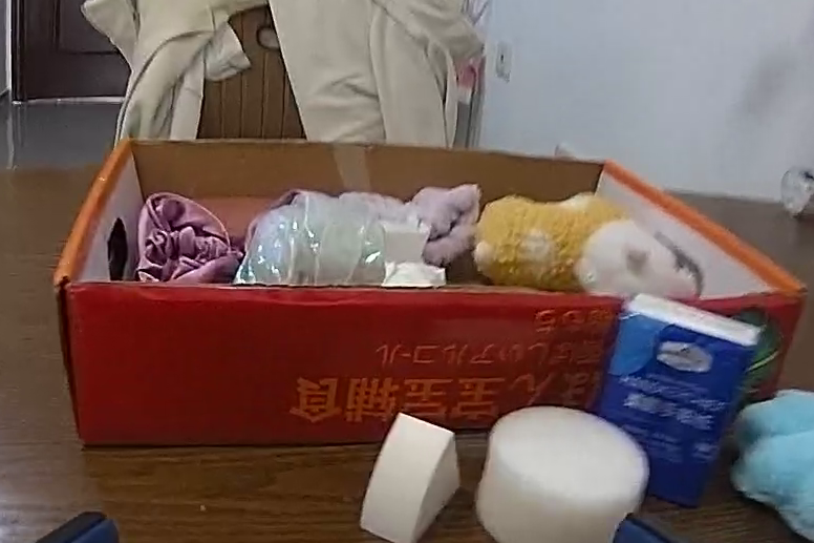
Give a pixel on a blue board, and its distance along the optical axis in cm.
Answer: This photo doesn't show any blue board.
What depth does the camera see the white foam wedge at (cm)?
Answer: It's roughly 25.3 centimeters from the lens.
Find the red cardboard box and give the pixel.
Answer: (330, 368)
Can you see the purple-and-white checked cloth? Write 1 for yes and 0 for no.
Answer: 0
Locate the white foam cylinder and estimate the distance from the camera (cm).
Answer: (561, 483), 24.7 centimeters
